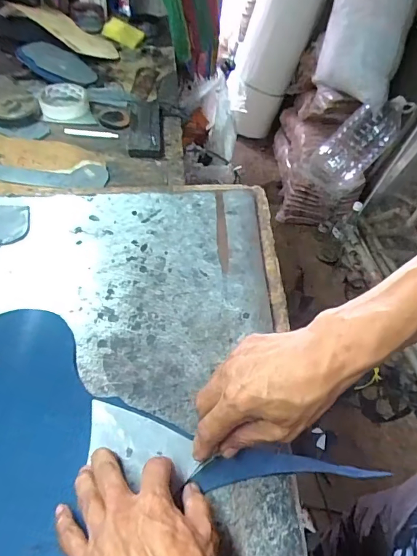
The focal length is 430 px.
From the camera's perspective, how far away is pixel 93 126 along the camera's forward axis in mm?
736

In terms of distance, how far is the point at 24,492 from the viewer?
1.181 feet

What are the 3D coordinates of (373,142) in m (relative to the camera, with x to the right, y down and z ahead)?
(0.663, -0.544, 1.715)

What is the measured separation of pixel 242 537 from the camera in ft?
1.154

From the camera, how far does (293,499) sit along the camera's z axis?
0.369m

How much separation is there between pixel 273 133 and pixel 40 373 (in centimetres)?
206.4

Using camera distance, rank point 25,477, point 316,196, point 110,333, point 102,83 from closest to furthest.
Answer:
point 25,477
point 110,333
point 102,83
point 316,196

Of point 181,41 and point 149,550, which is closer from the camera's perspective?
point 149,550

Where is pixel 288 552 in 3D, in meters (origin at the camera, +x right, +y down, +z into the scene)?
(0.065, 0.223, 0.346)

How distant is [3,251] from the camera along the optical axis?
526mm

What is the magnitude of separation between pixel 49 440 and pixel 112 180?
0.395 metres

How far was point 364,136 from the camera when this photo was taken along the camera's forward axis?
1.677 m

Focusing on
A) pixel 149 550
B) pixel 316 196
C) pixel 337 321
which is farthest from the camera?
pixel 316 196

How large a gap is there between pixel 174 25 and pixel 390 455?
137.2 cm

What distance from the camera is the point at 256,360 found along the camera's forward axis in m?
0.331

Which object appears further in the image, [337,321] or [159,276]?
[159,276]

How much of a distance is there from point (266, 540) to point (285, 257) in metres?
1.511

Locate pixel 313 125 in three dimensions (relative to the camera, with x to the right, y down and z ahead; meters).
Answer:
(0.479, -0.694, 1.930)

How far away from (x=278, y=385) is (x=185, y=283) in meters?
0.219

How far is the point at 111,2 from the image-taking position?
1052 millimetres

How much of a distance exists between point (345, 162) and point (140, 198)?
1354mm

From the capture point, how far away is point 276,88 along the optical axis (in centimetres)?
229.5

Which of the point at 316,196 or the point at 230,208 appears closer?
the point at 230,208
